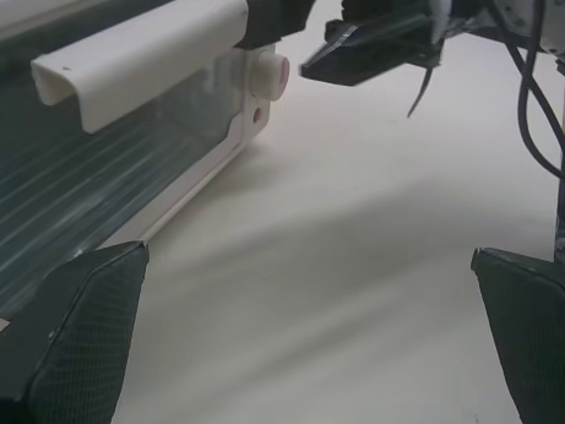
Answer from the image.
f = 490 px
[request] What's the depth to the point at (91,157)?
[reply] 0.268 m
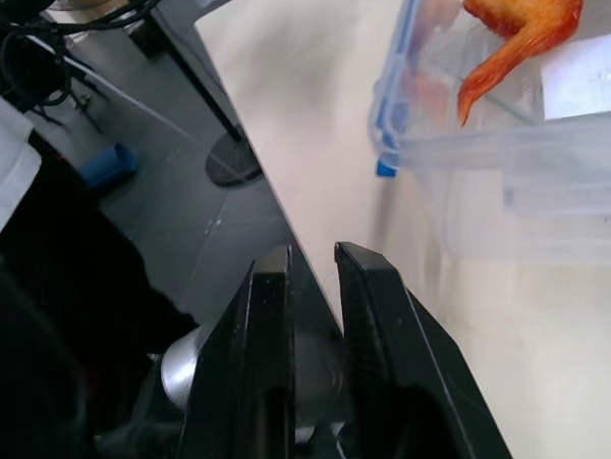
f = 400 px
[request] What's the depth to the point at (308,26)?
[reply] 0.368 m
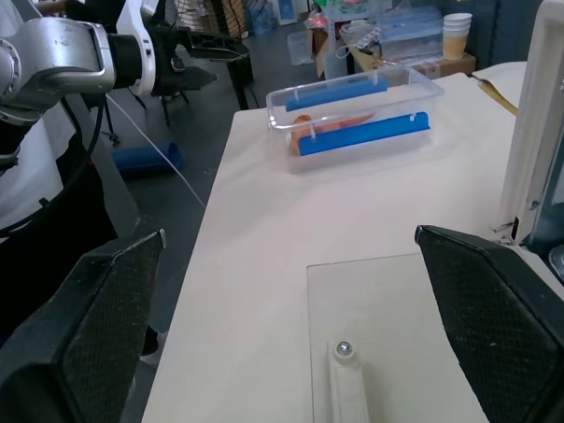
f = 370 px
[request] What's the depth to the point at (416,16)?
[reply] 1.042 m
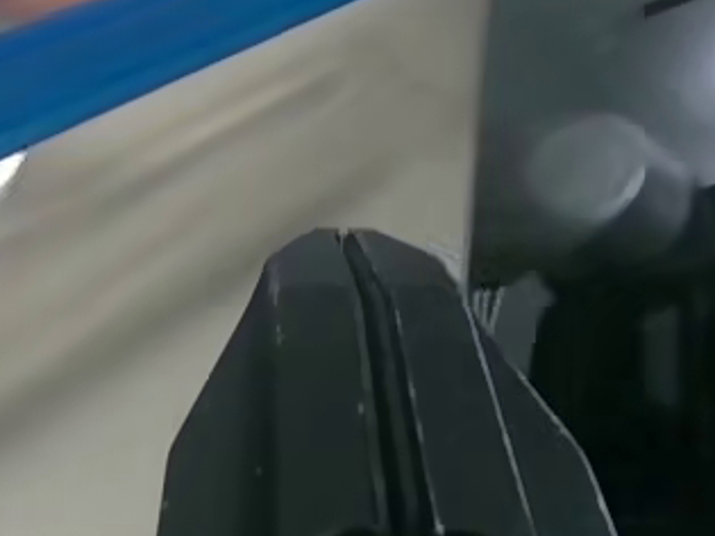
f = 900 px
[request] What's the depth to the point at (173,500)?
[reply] 0.065 m
